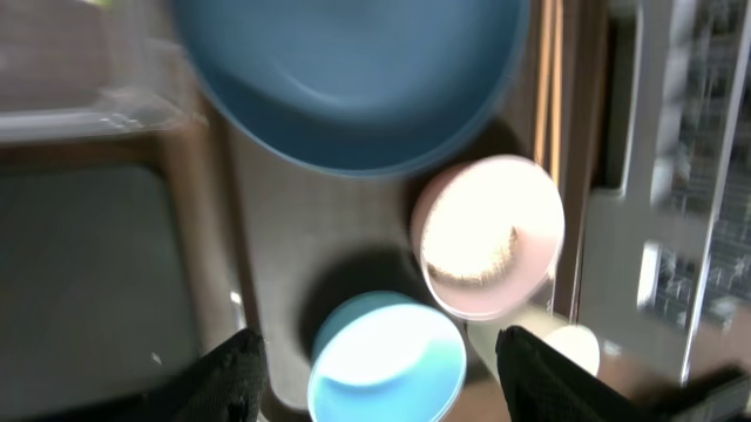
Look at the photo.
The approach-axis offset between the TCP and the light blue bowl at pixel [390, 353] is 16.2cm.
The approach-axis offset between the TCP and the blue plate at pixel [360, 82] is 20.1cm.
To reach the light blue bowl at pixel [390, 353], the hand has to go right.
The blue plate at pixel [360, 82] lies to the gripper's left.
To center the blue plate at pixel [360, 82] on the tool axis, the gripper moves 1.2cm to the left and 3.7cm up.
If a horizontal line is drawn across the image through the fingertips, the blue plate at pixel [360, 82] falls above it.
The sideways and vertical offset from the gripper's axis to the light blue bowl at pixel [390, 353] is 1.0cm to the right and 17.3cm down.
